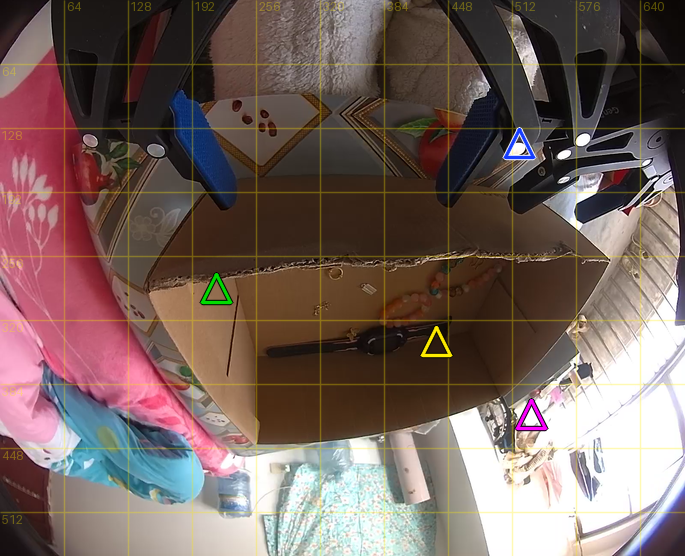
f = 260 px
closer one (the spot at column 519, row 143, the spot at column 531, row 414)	The spot at column 519, row 143.
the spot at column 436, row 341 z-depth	31.2 cm.
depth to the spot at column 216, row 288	15.9 cm.
